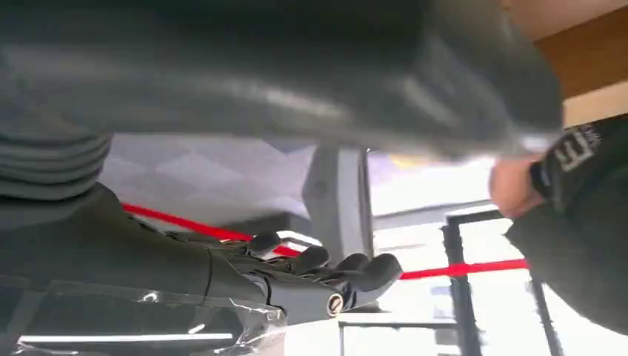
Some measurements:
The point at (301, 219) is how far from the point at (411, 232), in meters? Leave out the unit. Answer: 1.247
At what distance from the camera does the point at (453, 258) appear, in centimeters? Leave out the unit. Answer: 328.9
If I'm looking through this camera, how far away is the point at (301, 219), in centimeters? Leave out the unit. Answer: 340.9
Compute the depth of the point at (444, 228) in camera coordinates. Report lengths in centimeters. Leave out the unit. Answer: 343.0
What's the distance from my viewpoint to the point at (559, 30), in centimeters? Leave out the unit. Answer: 24.8
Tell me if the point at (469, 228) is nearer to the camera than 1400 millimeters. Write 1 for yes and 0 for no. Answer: 0
